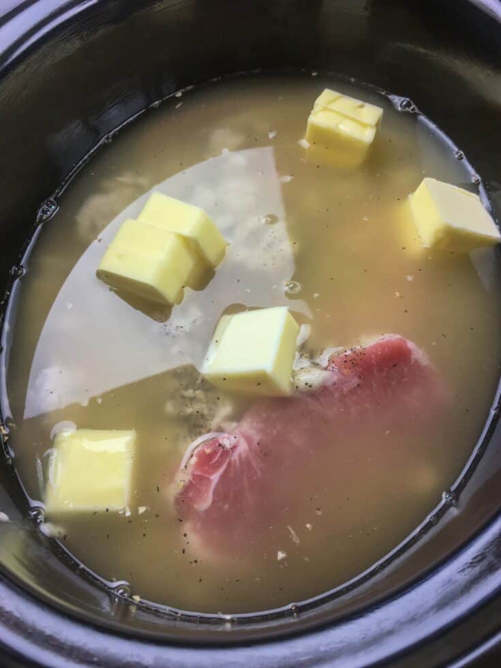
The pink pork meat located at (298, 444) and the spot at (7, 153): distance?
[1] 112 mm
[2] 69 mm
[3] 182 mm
[3]
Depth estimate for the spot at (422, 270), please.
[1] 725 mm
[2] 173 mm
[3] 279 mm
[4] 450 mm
[4]
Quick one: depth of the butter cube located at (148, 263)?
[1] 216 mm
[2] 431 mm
[2]
